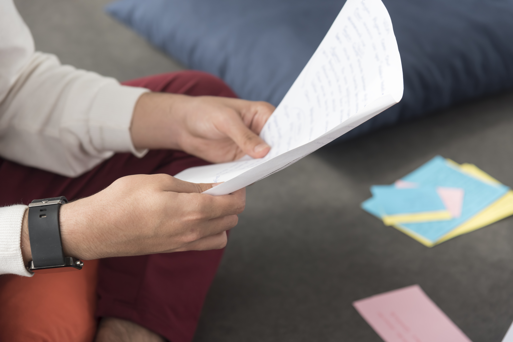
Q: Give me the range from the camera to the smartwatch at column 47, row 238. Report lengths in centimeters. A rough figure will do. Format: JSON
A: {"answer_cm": 49}
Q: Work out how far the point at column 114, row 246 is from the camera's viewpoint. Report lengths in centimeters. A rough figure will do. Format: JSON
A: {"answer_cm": 50}
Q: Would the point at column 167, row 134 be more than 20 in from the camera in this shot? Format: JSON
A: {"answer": true}
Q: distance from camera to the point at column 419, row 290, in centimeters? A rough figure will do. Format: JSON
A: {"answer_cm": 74}
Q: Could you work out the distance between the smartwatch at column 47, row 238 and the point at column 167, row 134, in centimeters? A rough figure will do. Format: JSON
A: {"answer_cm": 19}
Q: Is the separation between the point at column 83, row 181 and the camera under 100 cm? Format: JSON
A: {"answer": true}
